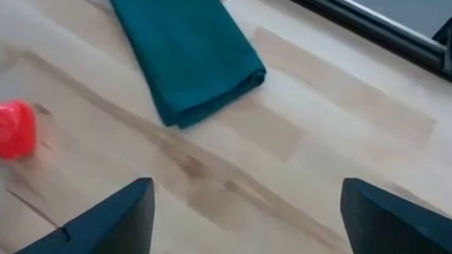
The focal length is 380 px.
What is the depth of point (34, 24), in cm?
44.5
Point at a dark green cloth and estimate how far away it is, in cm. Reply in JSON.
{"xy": [197, 57], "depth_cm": 41.6}
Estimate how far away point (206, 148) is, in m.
0.387
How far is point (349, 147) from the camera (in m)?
0.387
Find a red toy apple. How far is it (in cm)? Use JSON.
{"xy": [1, 121], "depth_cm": 34.8}
